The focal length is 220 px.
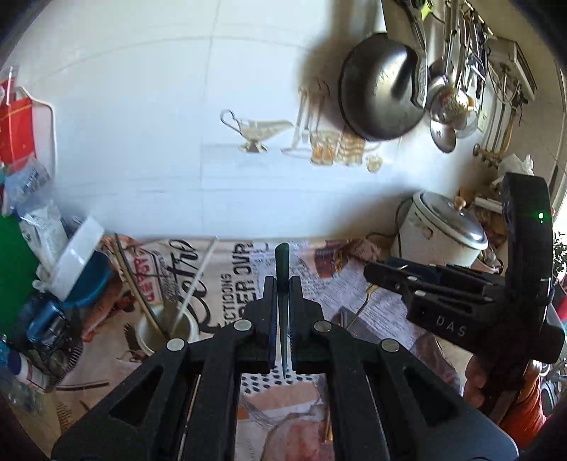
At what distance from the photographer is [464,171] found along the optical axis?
1.871ft

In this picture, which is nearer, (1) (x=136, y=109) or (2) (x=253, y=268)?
(1) (x=136, y=109)

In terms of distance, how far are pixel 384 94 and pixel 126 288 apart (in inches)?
24.87

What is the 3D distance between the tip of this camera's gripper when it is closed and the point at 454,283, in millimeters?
152

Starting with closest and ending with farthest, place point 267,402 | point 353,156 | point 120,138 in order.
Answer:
point 267,402 < point 120,138 < point 353,156

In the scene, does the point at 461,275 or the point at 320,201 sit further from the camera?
the point at 320,201

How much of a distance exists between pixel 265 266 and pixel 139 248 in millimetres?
296

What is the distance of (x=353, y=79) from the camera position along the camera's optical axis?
28.5 centimetres

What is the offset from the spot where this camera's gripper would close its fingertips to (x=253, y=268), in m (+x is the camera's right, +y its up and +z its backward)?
(-0.069, -0.059, -0.362)

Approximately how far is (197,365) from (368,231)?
603mm

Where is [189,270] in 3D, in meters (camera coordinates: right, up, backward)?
(-0.213, -0.094, -0.451)

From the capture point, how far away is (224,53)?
0.861 ft

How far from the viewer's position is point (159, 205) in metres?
0.396

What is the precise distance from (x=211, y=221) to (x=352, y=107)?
1.187 ft

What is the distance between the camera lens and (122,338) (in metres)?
0.279

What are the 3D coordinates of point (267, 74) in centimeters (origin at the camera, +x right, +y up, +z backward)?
(-2.9, 26.2, -30.4)

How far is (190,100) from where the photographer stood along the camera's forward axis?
0.299 meters

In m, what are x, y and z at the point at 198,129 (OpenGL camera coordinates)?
(-0.149, 0.172, -0.334)

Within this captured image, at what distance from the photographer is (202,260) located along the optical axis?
1.567ft

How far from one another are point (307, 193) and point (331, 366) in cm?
43.3

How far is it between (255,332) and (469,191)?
3.106 ft

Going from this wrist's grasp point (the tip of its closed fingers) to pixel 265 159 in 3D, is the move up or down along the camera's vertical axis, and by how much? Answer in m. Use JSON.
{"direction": "up", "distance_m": 0.167}

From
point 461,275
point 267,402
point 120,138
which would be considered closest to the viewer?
point 461,275

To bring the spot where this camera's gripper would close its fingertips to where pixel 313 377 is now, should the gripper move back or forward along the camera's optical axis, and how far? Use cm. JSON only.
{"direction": "forward", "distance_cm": 17.3}

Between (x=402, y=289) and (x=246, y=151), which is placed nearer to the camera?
(x=402, y=289)

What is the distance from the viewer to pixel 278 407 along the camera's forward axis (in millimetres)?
253

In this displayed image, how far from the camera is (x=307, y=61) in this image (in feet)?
0.987
